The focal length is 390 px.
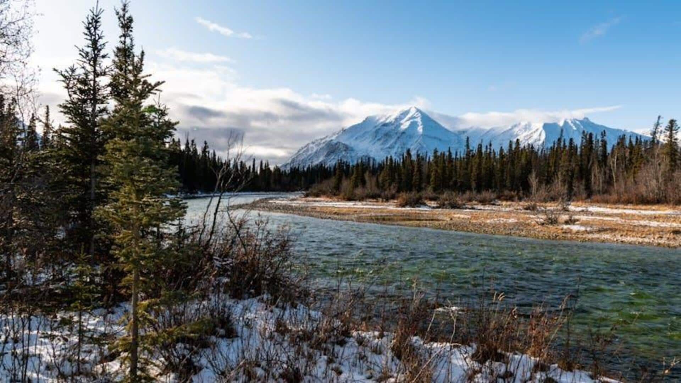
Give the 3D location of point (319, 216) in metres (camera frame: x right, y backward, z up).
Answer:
(-2.19, -40.84, -2.62)

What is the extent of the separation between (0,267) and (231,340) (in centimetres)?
547

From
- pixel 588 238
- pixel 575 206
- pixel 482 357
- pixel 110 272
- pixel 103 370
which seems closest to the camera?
pixel 103 370

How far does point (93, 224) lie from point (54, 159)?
1.98 m

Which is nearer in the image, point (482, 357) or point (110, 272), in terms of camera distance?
point (482, 357)

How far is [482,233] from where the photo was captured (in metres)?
28.6

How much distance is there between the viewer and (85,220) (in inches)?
344

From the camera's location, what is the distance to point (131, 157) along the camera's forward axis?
3.91m

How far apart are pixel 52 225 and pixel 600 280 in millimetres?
17388

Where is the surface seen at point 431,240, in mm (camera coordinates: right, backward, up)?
(5689, -24281, -3073)

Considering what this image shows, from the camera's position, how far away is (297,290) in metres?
8.95

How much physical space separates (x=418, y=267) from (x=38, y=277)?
12.0 meters

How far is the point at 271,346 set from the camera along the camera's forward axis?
5.66 m

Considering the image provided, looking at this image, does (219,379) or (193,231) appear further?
(193,231)

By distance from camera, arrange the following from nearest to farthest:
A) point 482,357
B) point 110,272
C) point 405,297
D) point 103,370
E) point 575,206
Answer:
1. point 103,370
2. point 482,357
3. point 110,272
4. point 405,297
5. point 575,206

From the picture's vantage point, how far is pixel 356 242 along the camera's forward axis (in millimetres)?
22781

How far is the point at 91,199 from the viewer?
8.46 meters

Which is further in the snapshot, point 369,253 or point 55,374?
point 369,253

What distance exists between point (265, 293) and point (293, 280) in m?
1.61

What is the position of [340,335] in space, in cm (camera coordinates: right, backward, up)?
(0, -625, -232)

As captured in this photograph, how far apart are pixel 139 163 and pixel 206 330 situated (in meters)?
2.94

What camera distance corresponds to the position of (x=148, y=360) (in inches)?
160

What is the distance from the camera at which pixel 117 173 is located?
3.73m
